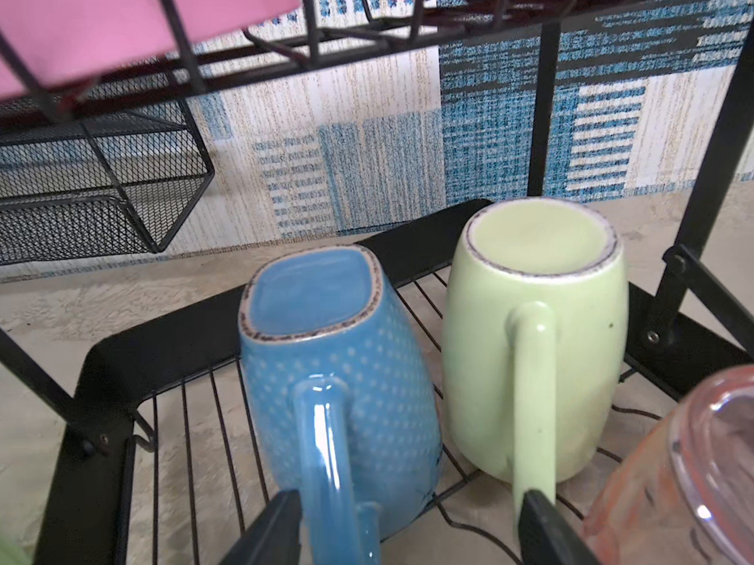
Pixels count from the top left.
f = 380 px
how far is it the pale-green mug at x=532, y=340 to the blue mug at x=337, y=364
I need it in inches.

2.6 in.

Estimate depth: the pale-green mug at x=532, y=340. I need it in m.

0.129 m.

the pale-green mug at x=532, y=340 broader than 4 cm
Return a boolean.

True

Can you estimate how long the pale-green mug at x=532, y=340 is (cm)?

11.2 cm.

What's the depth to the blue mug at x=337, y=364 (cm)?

11.9 cm.

